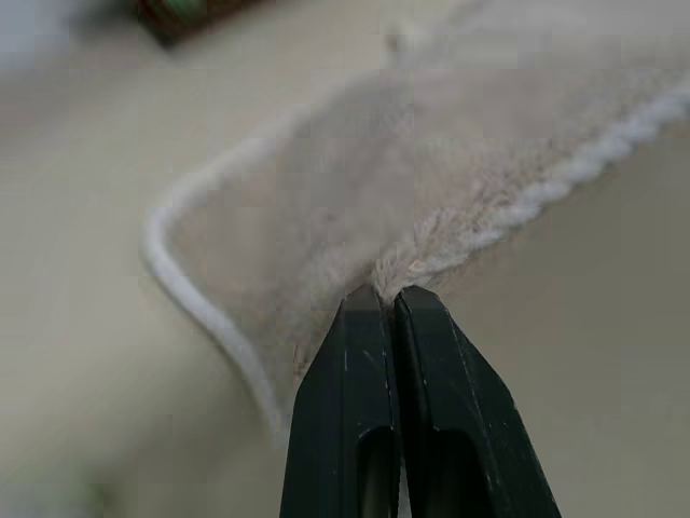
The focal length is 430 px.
distance from camera to point column 435, row 412	60mm
point column 451, row 363 range from camera	68mm
point column 357, row 359 distance from lens	68mm
depth at point column 313, row 403	64mm
